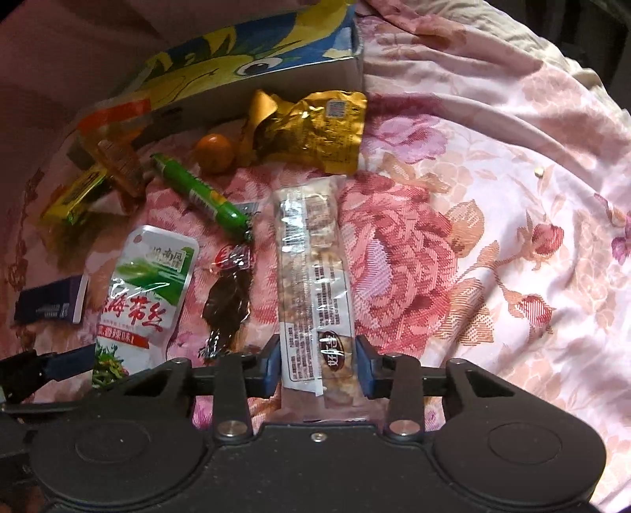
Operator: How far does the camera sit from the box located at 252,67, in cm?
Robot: 28.2 cm
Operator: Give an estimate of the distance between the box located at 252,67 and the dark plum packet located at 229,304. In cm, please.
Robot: 28.3 cm
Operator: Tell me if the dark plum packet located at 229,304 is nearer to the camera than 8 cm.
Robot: no
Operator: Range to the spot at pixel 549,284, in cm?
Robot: 15.4 cm
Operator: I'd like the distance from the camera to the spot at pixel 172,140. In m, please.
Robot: 0.246 m
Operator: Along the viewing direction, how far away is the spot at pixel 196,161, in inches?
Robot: 8.9 in
